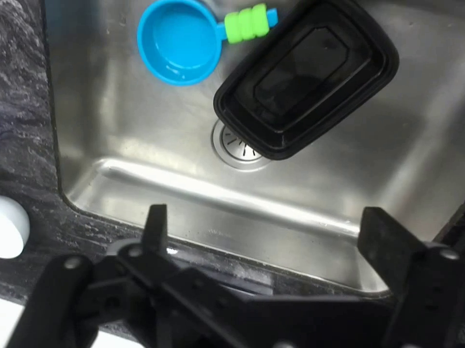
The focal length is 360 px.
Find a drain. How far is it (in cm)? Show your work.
Pixel: (235, 152)
Edges: (212, 133), (257, 168)
Size in the image = √((257 - 212)² + (168 - 133)²) = 57 px
Actual size ≈ 10.0 cm
Depth = focal length · actual size / size in the image = 360 · 10.0 / 57 = 63.2 cm
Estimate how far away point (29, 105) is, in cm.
48.7
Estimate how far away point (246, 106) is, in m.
0.552
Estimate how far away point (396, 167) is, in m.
0.552
